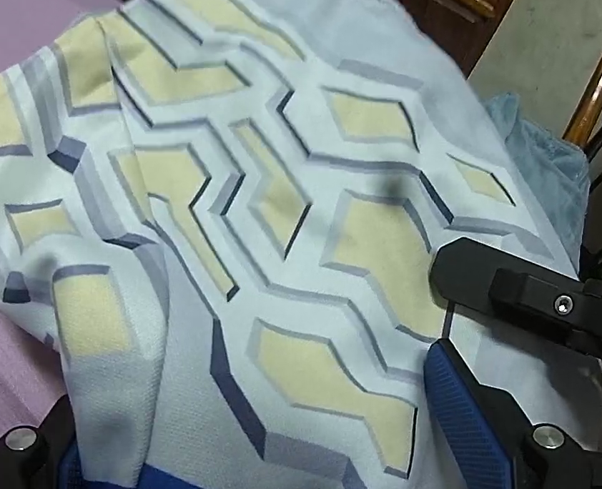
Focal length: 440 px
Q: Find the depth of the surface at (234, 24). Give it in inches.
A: 5.3 in
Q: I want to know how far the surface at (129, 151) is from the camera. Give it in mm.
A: 113 mm
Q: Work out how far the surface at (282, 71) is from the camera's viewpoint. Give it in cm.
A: 13.4 cm
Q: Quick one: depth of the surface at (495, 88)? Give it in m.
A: 1.143 m
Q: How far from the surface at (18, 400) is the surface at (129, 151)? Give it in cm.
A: 8.5 cm
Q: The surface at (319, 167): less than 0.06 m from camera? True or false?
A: False
